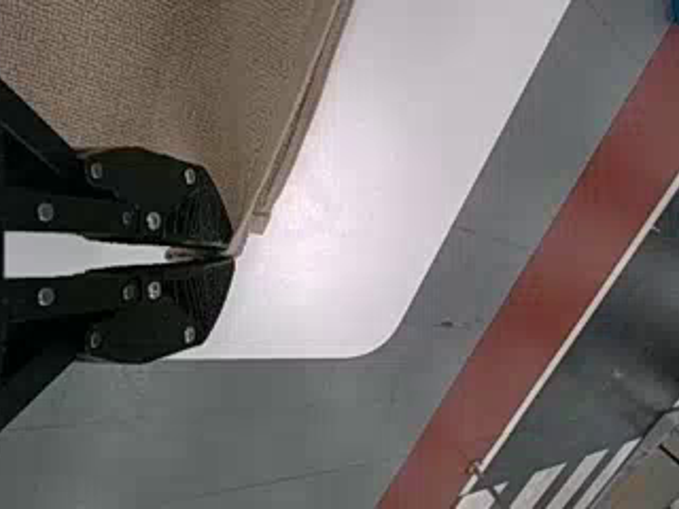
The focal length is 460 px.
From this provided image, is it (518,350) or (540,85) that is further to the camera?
(518,350)

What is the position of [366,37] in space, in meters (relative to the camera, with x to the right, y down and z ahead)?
(0.016, -0.131, 0.276)

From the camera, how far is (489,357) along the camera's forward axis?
7.419 ft

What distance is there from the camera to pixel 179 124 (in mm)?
254

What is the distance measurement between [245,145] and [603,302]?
113.77 inches

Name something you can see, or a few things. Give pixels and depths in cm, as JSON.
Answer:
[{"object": "towel", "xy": [166, 85], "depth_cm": 24.2}]

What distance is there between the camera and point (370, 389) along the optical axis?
1.88 m

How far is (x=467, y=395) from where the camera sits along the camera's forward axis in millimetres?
2357

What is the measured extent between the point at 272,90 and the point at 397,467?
2.47 metres

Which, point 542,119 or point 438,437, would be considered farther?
point 438,437

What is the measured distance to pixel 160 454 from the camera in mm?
1514

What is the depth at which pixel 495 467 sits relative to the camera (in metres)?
3.14

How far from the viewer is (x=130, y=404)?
1.35m

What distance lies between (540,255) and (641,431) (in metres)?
4.44

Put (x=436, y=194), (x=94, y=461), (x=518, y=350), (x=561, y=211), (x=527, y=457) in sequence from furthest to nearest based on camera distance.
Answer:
(x=527, y=457) > (x=518, y=350) > (x=561, y=211) > (x=94, y=461) > (x=436, y=194)

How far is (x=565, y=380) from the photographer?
9.706 ft

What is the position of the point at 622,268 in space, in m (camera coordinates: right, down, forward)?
(1.641, 0.080, 2.502)

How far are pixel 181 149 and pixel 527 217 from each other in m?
1.76
